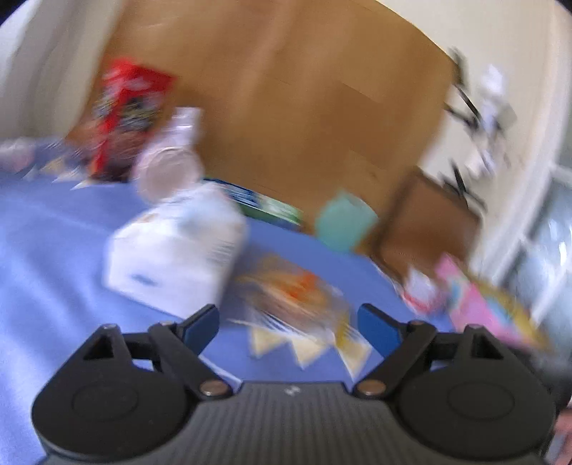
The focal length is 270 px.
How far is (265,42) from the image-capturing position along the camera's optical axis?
0.384 metres

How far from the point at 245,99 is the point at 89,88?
1.082 feet

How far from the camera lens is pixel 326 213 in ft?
1.564

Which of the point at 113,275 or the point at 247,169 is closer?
the point at 113,275

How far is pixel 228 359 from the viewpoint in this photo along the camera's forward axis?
0.158 metres

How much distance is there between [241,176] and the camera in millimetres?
493

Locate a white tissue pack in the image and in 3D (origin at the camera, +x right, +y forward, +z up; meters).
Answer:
(172,258), at (-0.076, 0.155, -0.008)

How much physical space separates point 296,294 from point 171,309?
102 millimetres

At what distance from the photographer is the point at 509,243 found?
0.645m

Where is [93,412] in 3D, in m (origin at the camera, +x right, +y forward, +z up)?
(-0.046, 0.039, -0.039)

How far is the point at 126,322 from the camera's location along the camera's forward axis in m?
0.142

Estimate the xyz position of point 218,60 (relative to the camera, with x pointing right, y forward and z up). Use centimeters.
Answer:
(-13.4, 38.7, 33.8)

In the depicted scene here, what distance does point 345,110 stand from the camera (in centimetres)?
46.5

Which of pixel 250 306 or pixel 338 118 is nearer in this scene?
pixel 250 306

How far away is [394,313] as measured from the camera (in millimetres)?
324

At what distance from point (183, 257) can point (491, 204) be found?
836 mm

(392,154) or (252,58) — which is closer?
(252,58)

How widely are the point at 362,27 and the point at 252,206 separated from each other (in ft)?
1.411
